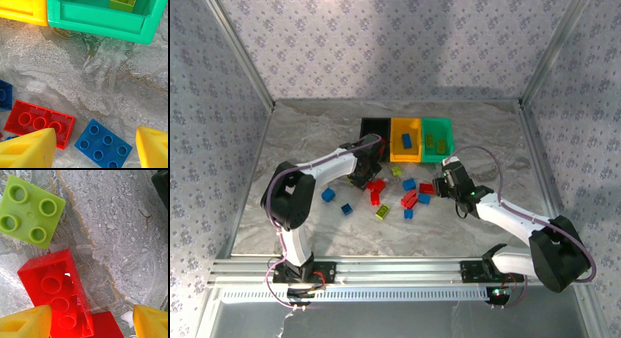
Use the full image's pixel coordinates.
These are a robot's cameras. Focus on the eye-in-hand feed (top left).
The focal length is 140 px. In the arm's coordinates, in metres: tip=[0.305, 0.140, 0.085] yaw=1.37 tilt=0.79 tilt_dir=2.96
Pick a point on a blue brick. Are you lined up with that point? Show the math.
Blue brick: at (103, 146)
Spot straight below the gripper: (97, 133)
Offset right in the image ~ 0.005 m
Offset up in the image ~ -0.011 m
Image right, in the arm's axes = (cos(yaw), sin(yaw)) = (cos(1.37), sin(1.37)) = (0.199, 0.980)
Image up, in the arm's axes = (-sin(yaw), cos(yaw)) = (-0.980, 0.199)
Move = offset right * image right + offset up * image up = 0.005 * (0.199, 0.980) + (-0.011) * (-0.980, 0.199) = (0.012, 0.003) m
Goal = tip + move = (0.305, 0.140) + (0.012, 0.003) = (0.317, 0.143) m
Length of the move = sqrt(0.012**2 + 0.003**2) = 0.012 m
Lined up (within 0.02 m)? 0.012 < 0.02, so yes
